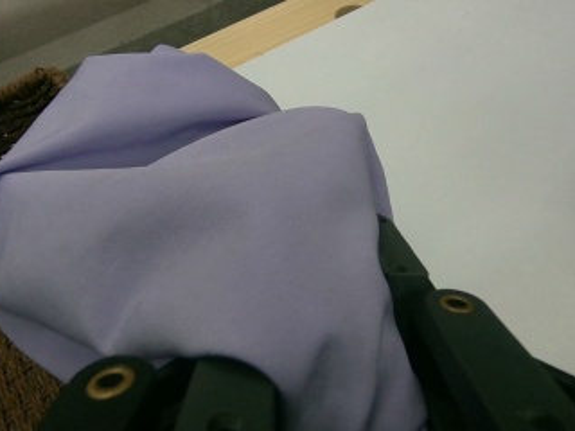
[INFO] depth at the spot at pixel 171,304: 6.9 cm
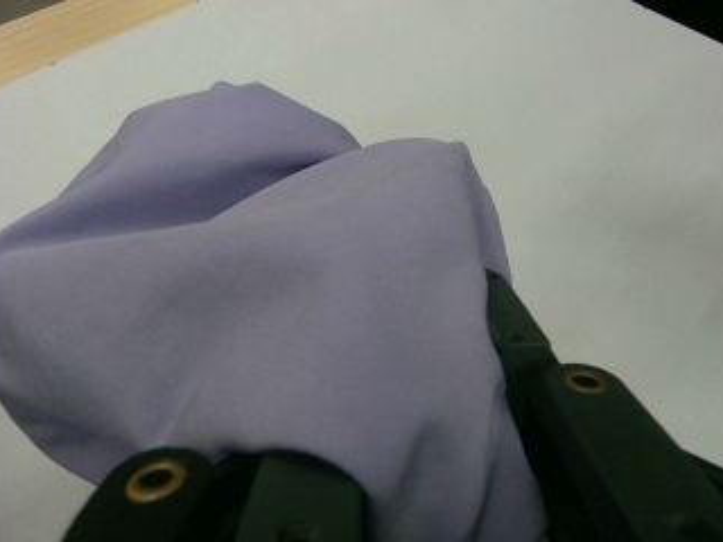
[INFO] depth at the spot at pixel 77,303: 8.9 cm
